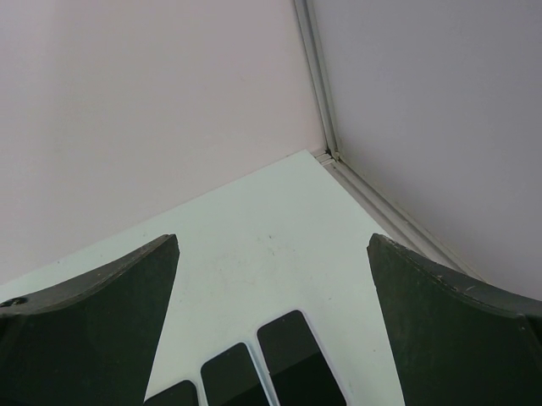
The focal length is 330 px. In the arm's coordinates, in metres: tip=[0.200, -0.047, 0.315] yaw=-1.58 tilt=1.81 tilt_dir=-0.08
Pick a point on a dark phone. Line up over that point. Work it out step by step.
Dark phone: at (181, 393)
Going straight down, the gripper lands: below the picture
Offset right in the picture ≈ -0.218 m
Offset up in the picture ≈ 0.081 m
Picture right, in the arm's axes = (cos(yaw), sin(yaw)) = (cos(-1.58), sin(-1.58)) = (-0.009, -1.000)
Picture up, in the arm's axes = (-sin(yaw), cos(yaw)) = (1.000, -0.009)
Move = offset right × picture right + offset up × picture up = -0.218 × (-0.009, -1.000) + 0.081 × (1.000, -0.009) = (0.083, 0.217) m
Goal = tip + move = (0.200, -0.047) + (0.083, 0.217) = (0.283, 0.170) m
Distance to move = √(0.083² + 0.217²) = 0.232 m
Lined up before moving (within 0.02 m)? 0.232 ≥ 0.02, so no
